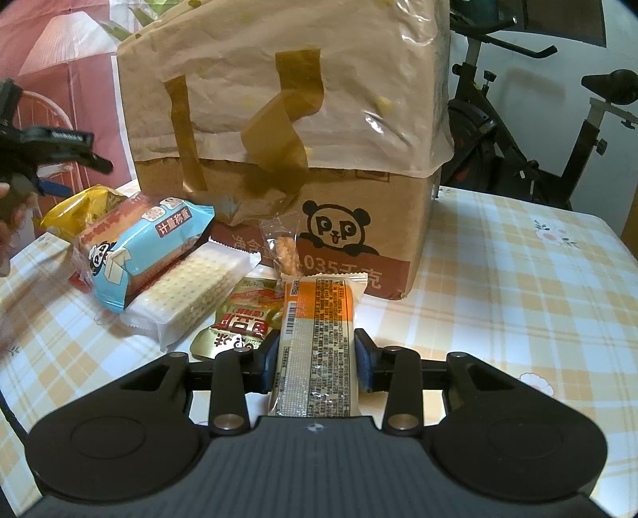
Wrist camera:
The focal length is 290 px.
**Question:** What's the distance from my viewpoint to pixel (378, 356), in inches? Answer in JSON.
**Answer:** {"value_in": 3.8}

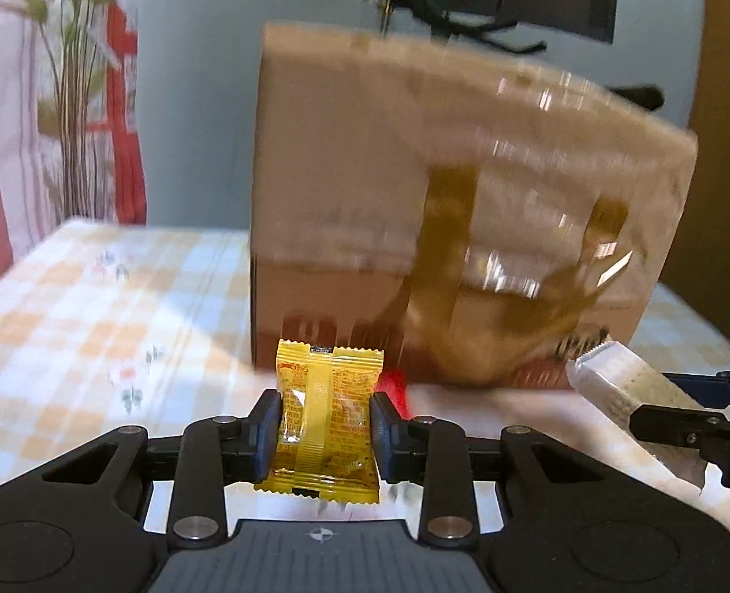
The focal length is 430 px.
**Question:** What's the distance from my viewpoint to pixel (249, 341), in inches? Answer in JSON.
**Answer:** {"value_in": 13.1}

